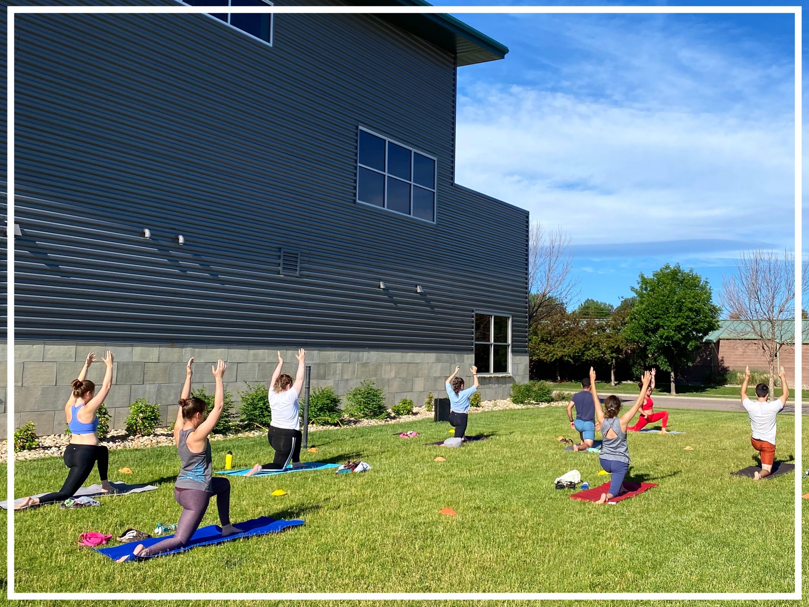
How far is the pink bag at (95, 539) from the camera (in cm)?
660.2
